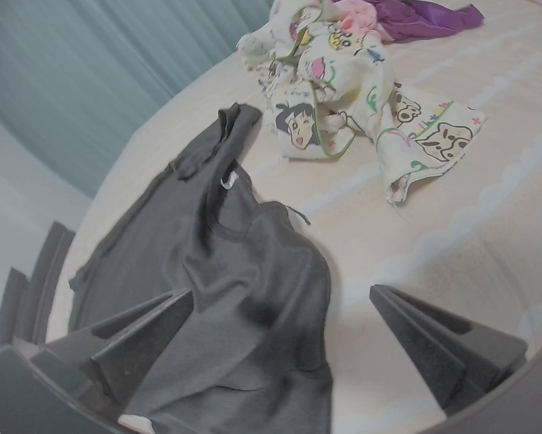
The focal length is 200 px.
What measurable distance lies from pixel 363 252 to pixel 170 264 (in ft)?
0.628

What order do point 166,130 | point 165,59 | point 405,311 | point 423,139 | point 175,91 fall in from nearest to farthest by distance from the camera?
point 405,311, point 423,139, point 166,130, point 165,59, point 175,91

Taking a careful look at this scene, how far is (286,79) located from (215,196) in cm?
17.3

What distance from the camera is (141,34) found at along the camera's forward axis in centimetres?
87.1

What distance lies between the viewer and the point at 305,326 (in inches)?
4.16

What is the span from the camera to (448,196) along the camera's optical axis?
0.336 ft

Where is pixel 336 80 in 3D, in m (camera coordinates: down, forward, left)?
(-0.111, 0.132, -0.054)

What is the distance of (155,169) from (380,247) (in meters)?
0.467

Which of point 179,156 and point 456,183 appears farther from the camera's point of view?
point 179,156

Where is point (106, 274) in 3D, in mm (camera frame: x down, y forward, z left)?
(111, 291, 295)

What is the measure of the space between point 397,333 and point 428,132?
155 millimetres

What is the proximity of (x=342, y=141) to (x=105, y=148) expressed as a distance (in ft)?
7.318

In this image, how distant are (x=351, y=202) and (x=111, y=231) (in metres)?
0.471

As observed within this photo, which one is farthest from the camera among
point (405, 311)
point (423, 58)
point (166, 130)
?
point (166, 130)

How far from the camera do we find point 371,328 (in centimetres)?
9.7

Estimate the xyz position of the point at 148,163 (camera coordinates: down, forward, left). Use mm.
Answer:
(-140, 476, 340)

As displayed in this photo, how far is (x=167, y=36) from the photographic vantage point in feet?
3.087

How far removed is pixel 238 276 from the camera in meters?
0.147

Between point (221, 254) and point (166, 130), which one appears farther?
point (166, 130)

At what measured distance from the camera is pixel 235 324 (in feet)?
0.401

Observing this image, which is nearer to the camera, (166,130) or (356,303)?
(356,303)

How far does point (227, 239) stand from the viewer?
17.8 centimetres

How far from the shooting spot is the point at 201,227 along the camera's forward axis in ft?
0.654
